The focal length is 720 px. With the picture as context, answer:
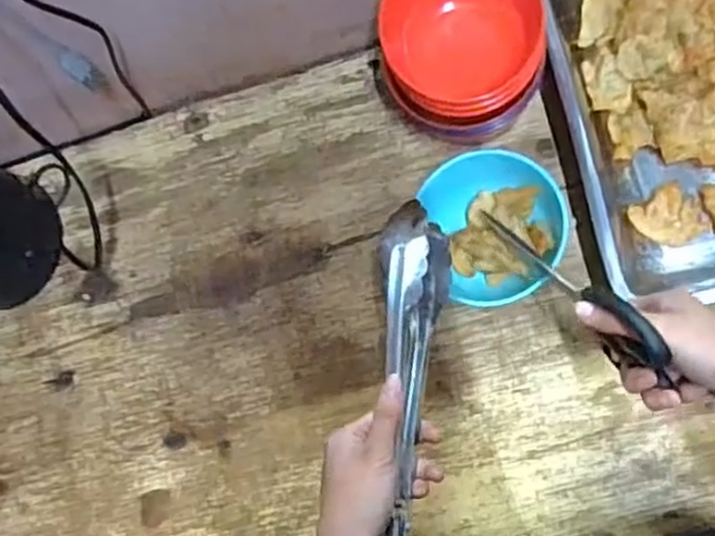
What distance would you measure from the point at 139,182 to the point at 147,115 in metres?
0.06

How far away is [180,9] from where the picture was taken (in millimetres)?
565

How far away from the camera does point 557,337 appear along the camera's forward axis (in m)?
0.55

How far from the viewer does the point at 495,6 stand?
53.0 centimetres

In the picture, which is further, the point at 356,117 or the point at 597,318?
the point at 356,117

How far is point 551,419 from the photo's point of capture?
533 mm

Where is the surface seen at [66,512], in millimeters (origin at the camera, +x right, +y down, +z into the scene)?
(-242, 207, 609)

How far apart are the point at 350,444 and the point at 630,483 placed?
0.761ft

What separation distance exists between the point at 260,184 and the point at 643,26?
32.1 cm

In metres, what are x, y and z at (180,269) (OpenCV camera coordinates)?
(-0.146, 0.005, 0.633)

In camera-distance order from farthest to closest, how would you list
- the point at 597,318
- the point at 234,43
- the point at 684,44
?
the point at 234,43 → the point at 684,44 → the point at 597,318

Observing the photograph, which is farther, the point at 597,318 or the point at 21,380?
the point at 21,380

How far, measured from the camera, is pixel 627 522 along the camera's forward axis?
19.64 inches

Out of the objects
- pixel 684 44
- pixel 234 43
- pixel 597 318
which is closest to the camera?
pixel 597 318

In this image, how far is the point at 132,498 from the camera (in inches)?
23.38

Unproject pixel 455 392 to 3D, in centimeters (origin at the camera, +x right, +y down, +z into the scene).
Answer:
(7.8, 9.8, 55.5)

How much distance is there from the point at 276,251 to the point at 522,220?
0.20 meters

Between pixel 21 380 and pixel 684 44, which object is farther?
pixel 21 380

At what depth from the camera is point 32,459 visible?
626 mm

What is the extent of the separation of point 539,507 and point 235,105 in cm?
41.3

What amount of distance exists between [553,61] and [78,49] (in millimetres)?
334

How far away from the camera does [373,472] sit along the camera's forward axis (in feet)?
1.32

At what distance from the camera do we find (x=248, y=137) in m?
0.64
